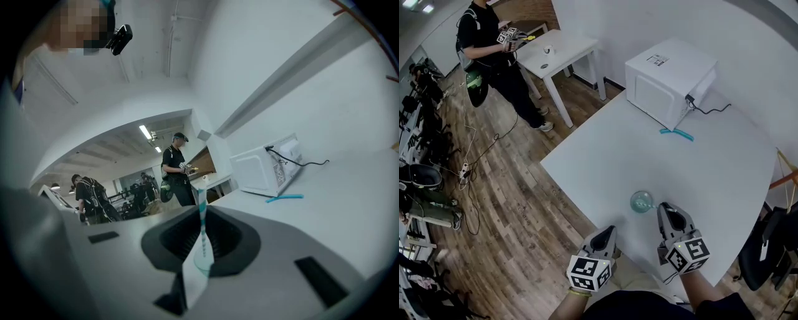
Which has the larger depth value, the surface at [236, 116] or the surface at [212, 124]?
surface at [212, 124]
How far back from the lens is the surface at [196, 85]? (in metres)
1.600
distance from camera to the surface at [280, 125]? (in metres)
0.704
